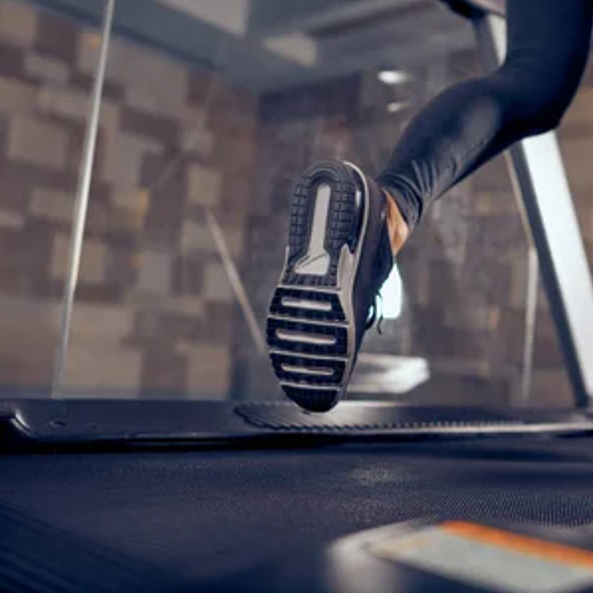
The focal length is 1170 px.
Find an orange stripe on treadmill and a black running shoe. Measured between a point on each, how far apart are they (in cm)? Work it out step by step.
Orange stripe on treadmill: pixel (538, 548), depth ≈ 68.7 cm
Black running shoe: pixel (328, 282), depth ≈ 105.9 cm
Difference in the image plane ≈ 21.9 cm
Depth difference = 105.9 - 68.7 = 37.2 cm
Total distance = sqrt(difference in the image plane^2 + depth difference^2) = sqrt(21.9^2 + 37.2^2) = 43.2 cm
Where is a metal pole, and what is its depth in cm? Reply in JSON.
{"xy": [556, 242], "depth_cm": 201.0}
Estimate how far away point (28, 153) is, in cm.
344.7
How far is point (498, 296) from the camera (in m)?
3.81
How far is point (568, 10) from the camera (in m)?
1.24
